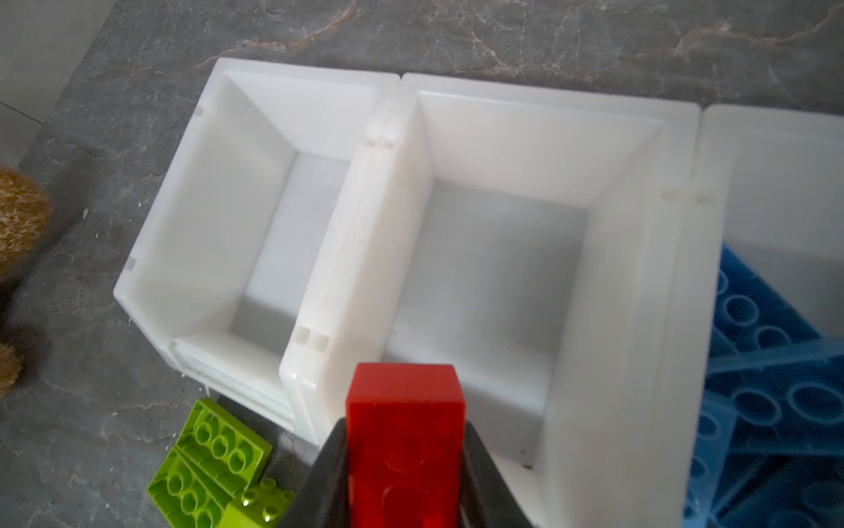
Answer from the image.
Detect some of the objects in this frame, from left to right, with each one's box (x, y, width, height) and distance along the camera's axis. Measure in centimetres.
- white plastic bin: [115, 59, 284, 369], 20.0 cm
- green toy block: [148, 449, 83, 79], 19.6 cm
- green toy block: [175, 399, 96, 99], 19.4 cm
- green toy block: [218, 478, 77, 50], 17.5 cm
- white plastic bin: [280, 74, 419, 452], 18.5 cm
- blue toy block: [683, 393, 54, 135], 11.1 cm

